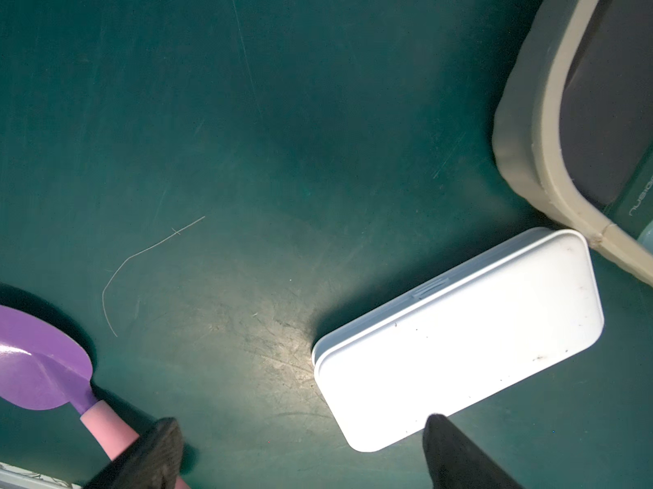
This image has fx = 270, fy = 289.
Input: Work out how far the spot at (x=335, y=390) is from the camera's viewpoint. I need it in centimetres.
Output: approximately 19.0 cm
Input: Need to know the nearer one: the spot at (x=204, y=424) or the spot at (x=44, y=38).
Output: the spot at (x=44, y=38)
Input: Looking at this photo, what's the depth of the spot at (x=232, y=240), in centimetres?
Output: approximately 18.3 cm
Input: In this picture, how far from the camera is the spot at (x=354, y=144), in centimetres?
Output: approximately 18.2 cm
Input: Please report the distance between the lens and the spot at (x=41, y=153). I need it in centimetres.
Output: approximately 15.7 cm
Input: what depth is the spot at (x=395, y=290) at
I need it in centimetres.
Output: approximately 20.7 cm
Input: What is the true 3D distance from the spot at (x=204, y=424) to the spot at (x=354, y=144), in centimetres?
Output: approximately 23.0 cm
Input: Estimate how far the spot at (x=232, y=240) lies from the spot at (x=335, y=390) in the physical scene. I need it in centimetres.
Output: approximately 12.1 cm
